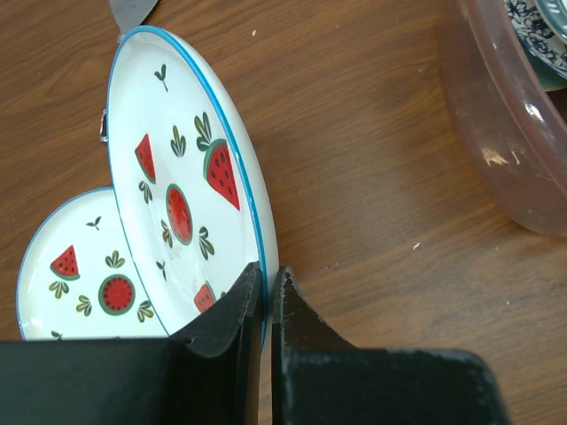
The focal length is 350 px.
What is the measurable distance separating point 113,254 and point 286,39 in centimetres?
28.4

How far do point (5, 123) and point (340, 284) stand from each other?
1.410ft

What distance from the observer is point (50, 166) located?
38.7cm

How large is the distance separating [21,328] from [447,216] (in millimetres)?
435

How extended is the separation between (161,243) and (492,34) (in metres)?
0.232

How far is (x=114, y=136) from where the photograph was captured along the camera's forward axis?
244mm

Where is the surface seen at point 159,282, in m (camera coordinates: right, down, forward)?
(-0.093, 0.048, 0.245)

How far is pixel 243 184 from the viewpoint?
0.419 feet

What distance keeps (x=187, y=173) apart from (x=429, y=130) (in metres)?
0.231

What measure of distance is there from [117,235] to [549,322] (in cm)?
40.3

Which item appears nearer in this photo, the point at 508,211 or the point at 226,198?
the point at 226,198

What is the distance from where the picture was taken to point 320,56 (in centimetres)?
34.8

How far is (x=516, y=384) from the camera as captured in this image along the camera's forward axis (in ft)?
0.934

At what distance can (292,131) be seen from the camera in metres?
0.343

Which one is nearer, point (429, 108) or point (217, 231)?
point (217, 231)

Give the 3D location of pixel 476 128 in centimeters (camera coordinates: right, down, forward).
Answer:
(16.9, -7.8, 30.9)

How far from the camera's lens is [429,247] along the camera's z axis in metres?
0.309

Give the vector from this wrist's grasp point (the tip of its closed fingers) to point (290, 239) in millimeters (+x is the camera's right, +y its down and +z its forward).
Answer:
(9, -1, 183)

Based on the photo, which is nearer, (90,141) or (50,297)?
(50,297)

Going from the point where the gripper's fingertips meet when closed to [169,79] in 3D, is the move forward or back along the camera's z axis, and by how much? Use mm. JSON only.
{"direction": "forward", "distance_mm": 33}

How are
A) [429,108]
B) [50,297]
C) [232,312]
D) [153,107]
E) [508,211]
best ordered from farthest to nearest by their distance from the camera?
[50,297]
[429,108]
[508,211]
[153,107]
[232,312]

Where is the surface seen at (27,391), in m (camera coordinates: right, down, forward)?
(-0.023, 0.015, 0.030)

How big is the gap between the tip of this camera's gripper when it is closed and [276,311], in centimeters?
5.4

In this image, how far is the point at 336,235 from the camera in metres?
0.324

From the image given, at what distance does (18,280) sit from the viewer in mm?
357

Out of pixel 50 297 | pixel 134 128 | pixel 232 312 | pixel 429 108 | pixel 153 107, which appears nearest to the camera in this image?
pixel 232 312

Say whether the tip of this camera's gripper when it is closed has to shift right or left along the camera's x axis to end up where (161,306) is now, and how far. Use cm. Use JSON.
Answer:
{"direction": "left", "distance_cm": 8.1}
